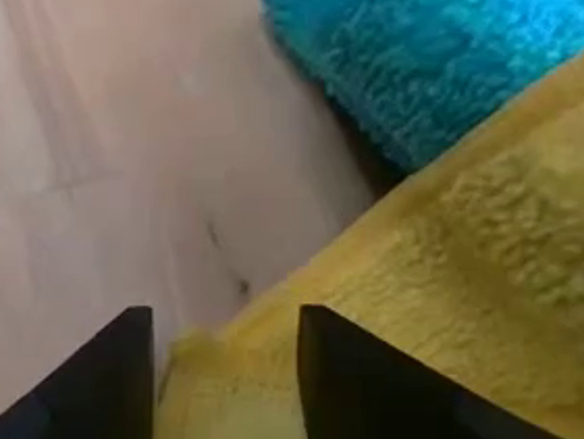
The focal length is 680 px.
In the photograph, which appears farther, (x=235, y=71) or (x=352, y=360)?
(x=235, y=71)

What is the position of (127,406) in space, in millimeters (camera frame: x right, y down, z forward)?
(-18, 21, 73)

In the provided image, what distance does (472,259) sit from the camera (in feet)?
0.35

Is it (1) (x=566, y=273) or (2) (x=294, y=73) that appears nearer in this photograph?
(1) (x=566, y=273)

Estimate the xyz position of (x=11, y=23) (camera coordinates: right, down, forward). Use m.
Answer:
(-0.058, -0.041, 0.131)

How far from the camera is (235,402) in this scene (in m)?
0.11

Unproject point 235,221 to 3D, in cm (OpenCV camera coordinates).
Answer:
(-1.1, 0.0, 12.5)

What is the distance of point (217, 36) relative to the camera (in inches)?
5.55

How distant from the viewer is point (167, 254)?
11.9 cm

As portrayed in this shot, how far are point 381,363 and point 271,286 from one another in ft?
0.13

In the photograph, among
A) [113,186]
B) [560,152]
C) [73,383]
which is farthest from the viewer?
[113,186]

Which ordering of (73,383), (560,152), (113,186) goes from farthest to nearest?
(113,186), (560,152), (73,383)

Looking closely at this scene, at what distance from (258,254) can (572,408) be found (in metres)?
0.05

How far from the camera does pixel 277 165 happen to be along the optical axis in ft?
0.43

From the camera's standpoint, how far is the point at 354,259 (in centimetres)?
11.2

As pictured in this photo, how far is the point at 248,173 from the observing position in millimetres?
129

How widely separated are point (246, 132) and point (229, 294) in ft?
0.11

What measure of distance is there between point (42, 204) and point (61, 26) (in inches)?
1.62

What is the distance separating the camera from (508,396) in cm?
10.6

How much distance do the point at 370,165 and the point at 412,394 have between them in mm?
67

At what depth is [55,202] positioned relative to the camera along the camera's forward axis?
0.12 meters

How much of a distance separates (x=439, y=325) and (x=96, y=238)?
0.193 feet
